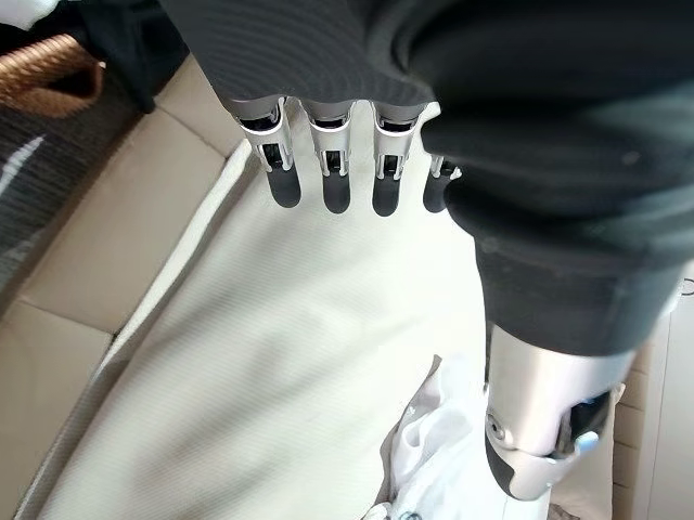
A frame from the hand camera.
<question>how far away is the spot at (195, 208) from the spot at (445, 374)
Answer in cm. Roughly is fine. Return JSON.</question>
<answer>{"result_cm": 32}</answer>
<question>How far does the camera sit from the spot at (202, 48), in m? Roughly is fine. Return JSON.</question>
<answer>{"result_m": 0.07}</answer>
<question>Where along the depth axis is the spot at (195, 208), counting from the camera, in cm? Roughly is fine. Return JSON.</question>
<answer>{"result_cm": 36}</answer>
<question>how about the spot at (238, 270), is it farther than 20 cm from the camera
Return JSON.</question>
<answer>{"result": true}</answer>
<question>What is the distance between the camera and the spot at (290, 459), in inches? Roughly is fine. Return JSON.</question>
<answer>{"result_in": 11}</answer>
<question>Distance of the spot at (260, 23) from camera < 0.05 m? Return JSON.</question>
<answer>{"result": false}</answer>
